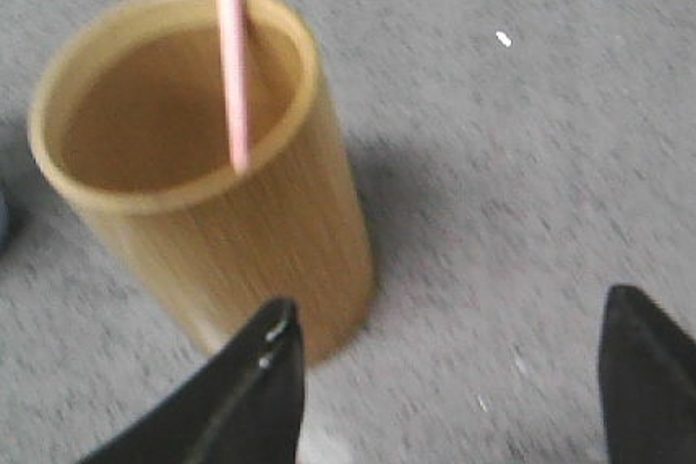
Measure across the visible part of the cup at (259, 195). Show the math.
Physical size ~ 14.5 cm
Opposite edges: (101, 17), (366, 315)
Size in pixels = sqrt((366 - 101)**2 + (315 - 17)**2) = 399 px
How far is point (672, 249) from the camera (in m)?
0.33
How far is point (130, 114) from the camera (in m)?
0.26
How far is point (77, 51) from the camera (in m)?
0.24
